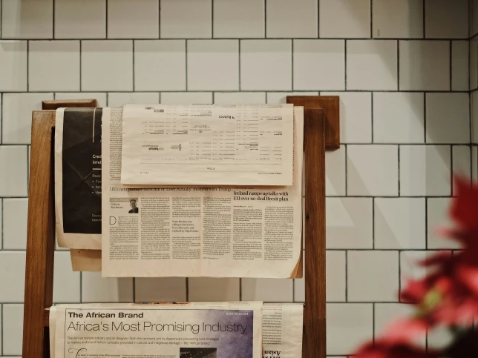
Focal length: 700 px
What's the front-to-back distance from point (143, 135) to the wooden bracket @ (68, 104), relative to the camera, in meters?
The depth of the wooden bracket @ (68, 104) exceeds that of point (143, 135) by 0.20 m.

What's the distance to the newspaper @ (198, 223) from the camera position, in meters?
The newspaper @ (198, 223) has a depth from the camera of 1.21 m.

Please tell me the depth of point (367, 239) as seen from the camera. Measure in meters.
Point (367, 239) appears at a camera distance of 1.44 m.

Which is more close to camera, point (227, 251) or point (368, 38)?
Weighing point (227, 251) against point (368, 38) for camera distance, the nearer is point (227, 251).

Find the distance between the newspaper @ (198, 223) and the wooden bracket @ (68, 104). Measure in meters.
distance from the newspaper @ (198, 223) to the wooden bracket @ (68, 104) is roughly 0.41 m

